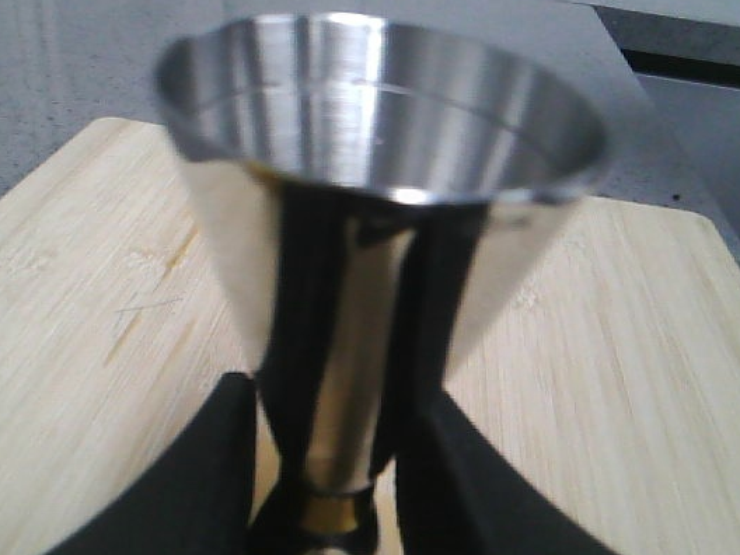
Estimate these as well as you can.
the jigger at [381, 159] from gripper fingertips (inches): 2
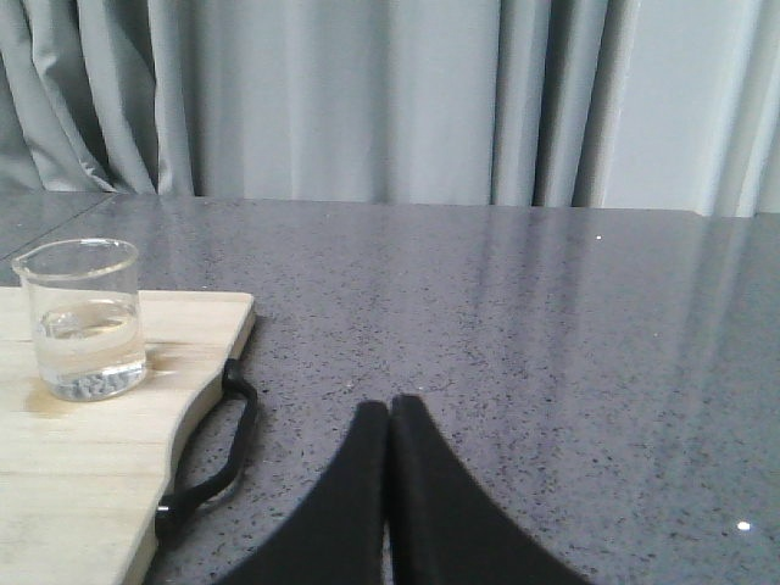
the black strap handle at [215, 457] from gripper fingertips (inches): 7
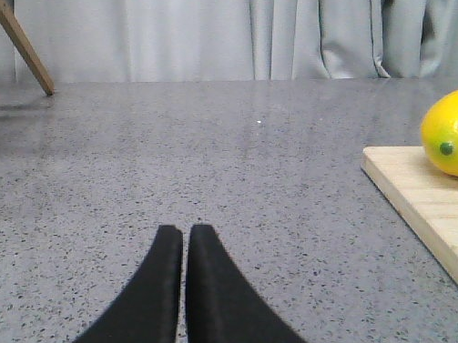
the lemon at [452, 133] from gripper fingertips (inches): 10
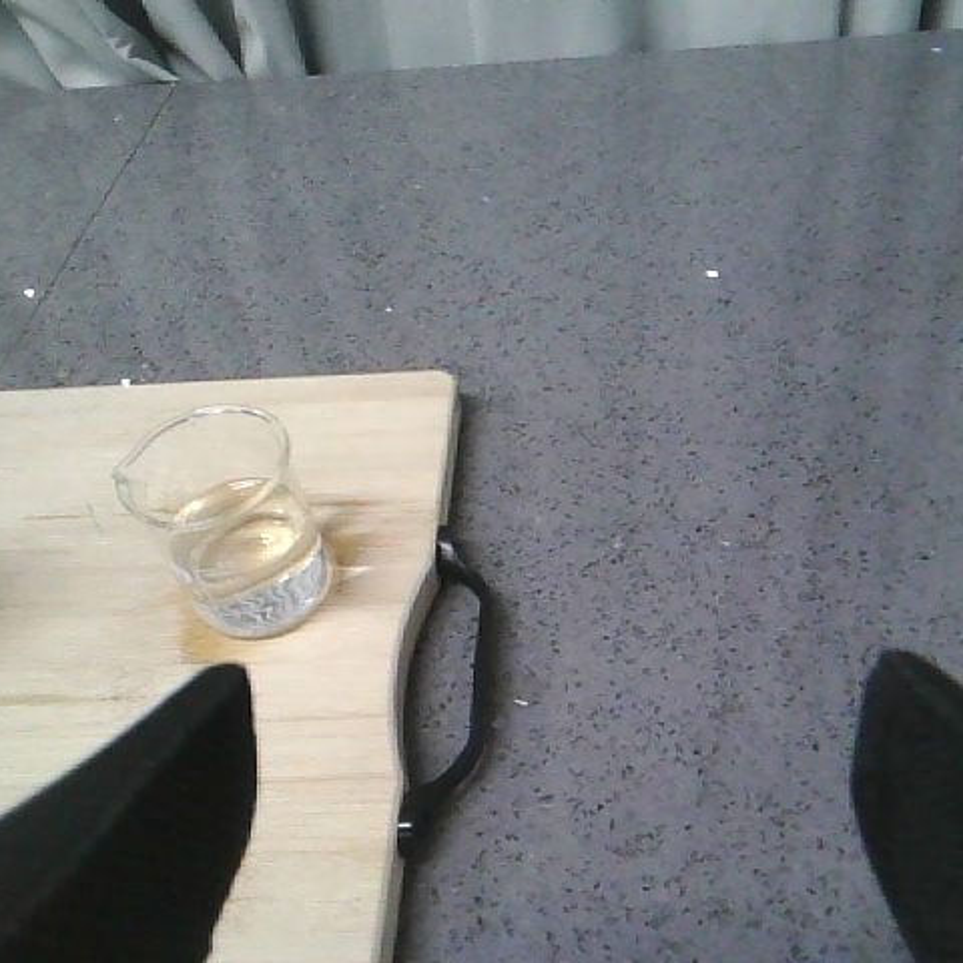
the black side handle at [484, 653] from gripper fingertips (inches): 8
